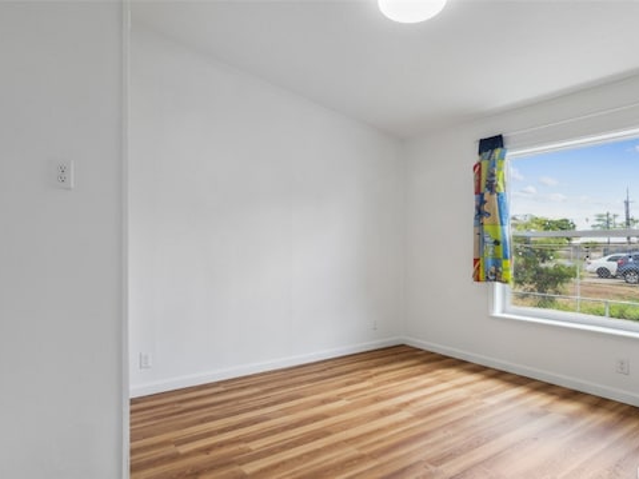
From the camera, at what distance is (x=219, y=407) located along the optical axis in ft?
9.43

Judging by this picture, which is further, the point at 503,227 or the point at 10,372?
the point at 503,227

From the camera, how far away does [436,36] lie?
2.91 meters

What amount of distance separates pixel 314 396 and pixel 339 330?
49.2 inches

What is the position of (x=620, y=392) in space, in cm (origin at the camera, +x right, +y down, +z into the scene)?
(227, 116, 314)

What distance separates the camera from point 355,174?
449 cm

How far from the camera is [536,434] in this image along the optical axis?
256 centimetres

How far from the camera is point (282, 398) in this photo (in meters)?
3.08

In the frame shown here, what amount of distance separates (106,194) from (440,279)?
12.1 feet

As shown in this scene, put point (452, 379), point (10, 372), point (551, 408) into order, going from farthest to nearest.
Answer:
point (452, 379)
point (551, 408)
point (10, 372)

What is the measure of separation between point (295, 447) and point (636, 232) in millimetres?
2977

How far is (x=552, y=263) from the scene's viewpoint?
370 centimetres

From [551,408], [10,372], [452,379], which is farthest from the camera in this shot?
[452,379]

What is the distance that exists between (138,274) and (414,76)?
2.80m

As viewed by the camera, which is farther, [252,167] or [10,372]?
[252,167]

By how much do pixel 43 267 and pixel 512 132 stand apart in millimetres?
3853

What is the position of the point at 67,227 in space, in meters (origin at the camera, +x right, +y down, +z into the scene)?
(-0.97, -0.05, 1.51)

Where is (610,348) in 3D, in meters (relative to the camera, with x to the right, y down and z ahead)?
(2.24, 0.85, 3.21)

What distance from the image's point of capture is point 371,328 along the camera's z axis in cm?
460

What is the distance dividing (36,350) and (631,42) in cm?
372

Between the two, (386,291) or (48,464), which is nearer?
(48,464)

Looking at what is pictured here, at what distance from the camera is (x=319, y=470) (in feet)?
6.84

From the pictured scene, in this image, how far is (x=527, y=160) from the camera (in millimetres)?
3879
